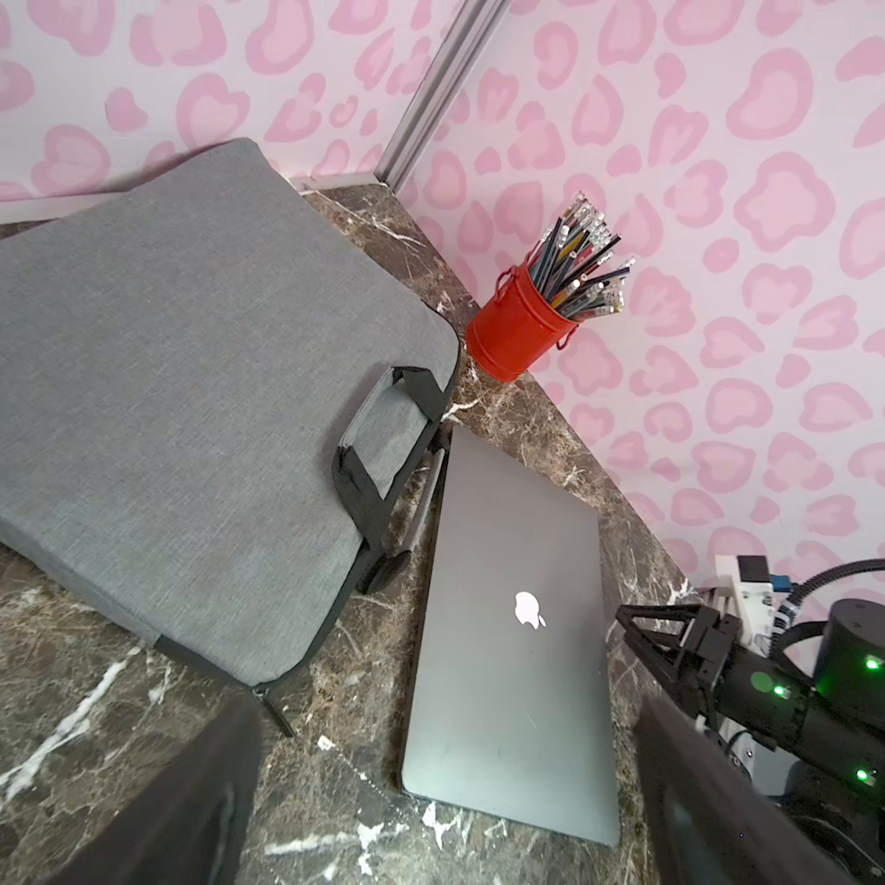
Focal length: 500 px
Does dragging the grey fabric at [116, 376] leftward take it away from the middle of the image?
a: no
b: yes
=> b
To tow the grey fabric at [116, 376] toward the nearer side edge of the picture, do you pull it left?
a: no
b: yes
=> b
